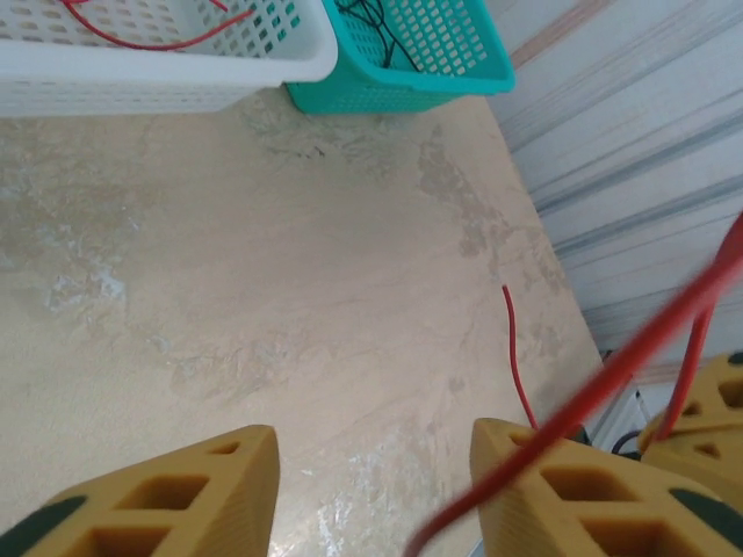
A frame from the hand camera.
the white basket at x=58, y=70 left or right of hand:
left
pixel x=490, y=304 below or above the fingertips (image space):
above
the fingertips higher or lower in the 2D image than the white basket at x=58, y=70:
lower
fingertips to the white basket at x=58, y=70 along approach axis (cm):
13.0
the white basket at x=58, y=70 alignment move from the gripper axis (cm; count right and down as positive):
-12.7, -6.7
